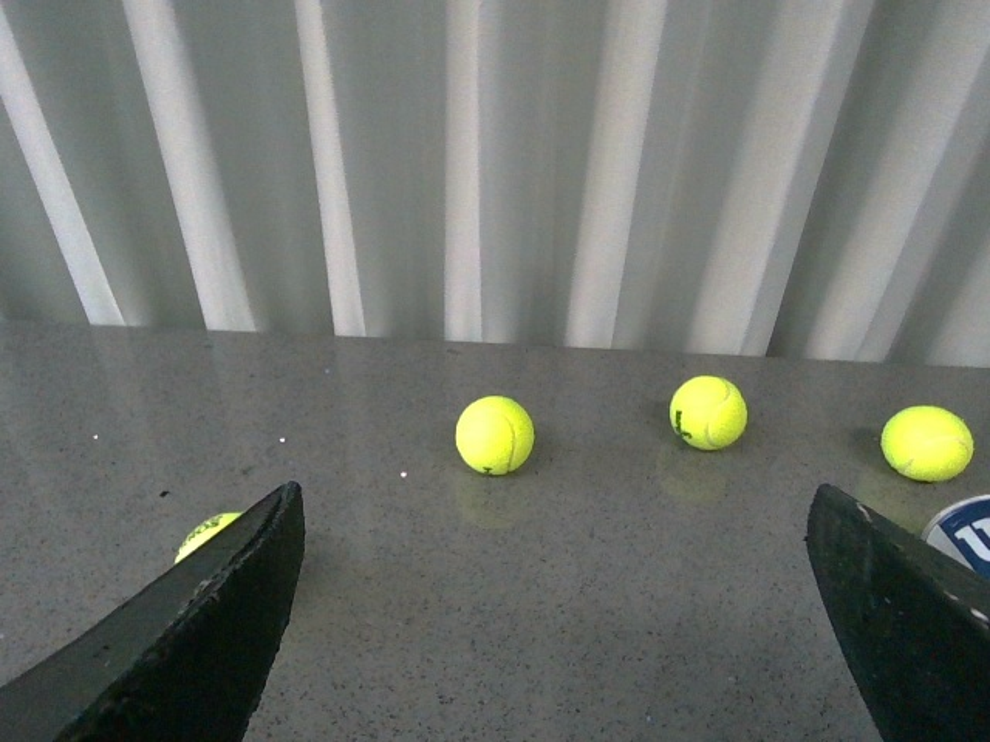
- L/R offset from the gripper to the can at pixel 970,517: Right 28.3 centimeters
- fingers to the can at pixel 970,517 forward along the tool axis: 20.4 centimeters
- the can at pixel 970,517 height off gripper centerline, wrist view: Down 19.1 centimeters
